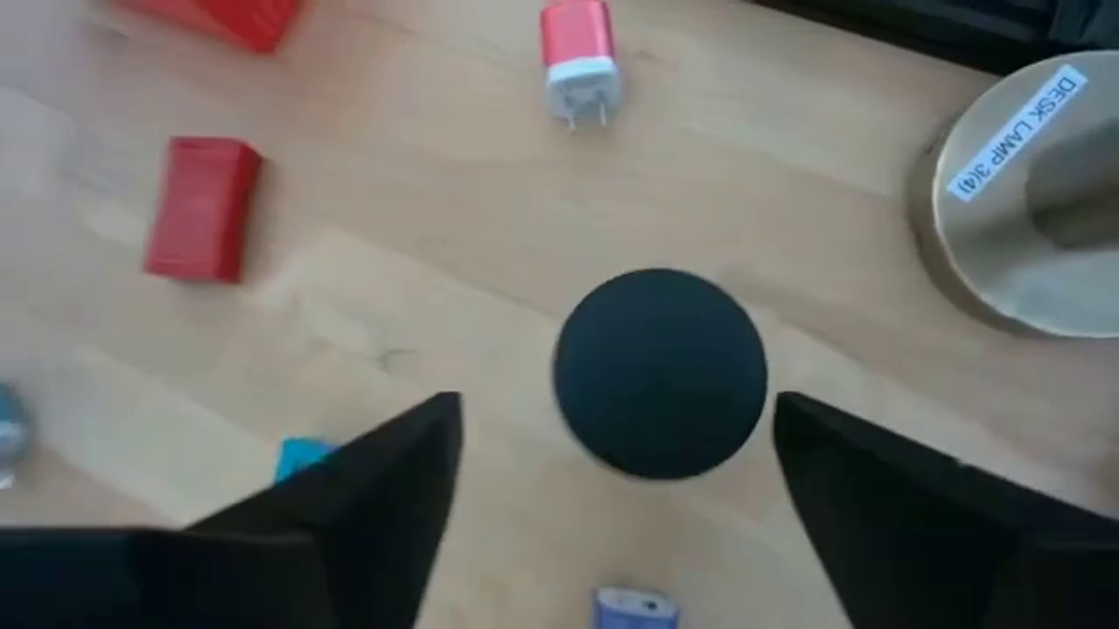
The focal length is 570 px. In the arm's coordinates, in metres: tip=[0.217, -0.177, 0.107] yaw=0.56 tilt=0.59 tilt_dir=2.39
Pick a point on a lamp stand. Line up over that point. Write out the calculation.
Lamp stand: pixel (1032, 193)
Where the gripper would land: (640, 426)
Gap right in the picture ≈ 0.132 m
Gap up in the picture ≈ 0.074 m
Picture right, in the arm's axes = (cos(yaw), sin(yaw)) = (cos(0.56), sin(0.56)) = (0.847, 0.531)
Picture up, in the arm's axes = (-sin(yaw), cos(yaw)) = (-0.531, 0.847)
Move = gap right × picture right + gap up × picture up = 0.132 × (0.847, 0.531) + 0.074 × (-0.531, 0.847) = (0.073, 0.133) m
New position = tip + move = (0.217, -0.177) + (0.073, 0.133) = (0.290, -0.044) m
Distance to move = √(0.073² + 0.133²) = 0.152 m
Lined up to begin with (within 0.02 m)? 0.152 ≥ 0.02, so no
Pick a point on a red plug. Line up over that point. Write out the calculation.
Red plug: pixel (574, 53)
Where the gripper would land: (640, 426)
Gap right in the picture ≈ -0.019 m
Gap up in the picture ≈ 0.138 m
Picture right, in the arm's axes = (cos(yaw), sin(yaw)) = (cos(0.56), sin(0.56)) = (0.847, 0.531)
Picture up, in the arm's axes = (-sin(yaw), cos(yaw)) = (-0.531, 0.847)
Move = gap right × picture right + gap up × picture up = -0.019 × (0.847, 0.531) + 0.138 × (-0.531, 0.847) = (-0.089, 0.107) m
New position = tip + move = (0.217, -0.177) + (-0.089, 0.107) = (0.128, -0.070) m
Distance to move = √((-0.089)² + 0.107²) = 0.139 m
Lined up to begin with (within 0.02 m)? 0.139 ≥ 0.02, so no
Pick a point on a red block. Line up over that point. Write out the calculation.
Red block: pixel (203, 210)
Where the gripper would land: (640, 426)
Gap right in the picture ≈ -0.181 m
Gap up in the picture ≈ 0.091 m
Picture right, in the arm's axes = (cos(yaw), sin(yaw)) = (cos(0.56), sin(0.56)) = (0.847, 0.531)
Picture up, in the arm's axes = (-sin(yaw), cos(yaw)) = (-0.531, 0.847)
Move = gap right × picture right + gap up × picture up = -0.181 × (0.847, 0.531) + 0.091 × (-0.531, 0.847) = (-0.202, -0.019) m
New position = tip + move = (0.217, -0.177) + (-0.202, -0.019) = (0.015, -0.196) m
Distance to move = √((-0.202)² + (-0.019)²) = 0.203 m
Lined up to begin with (within 0.02 m)? 0.203 ≥ 0.02, so no
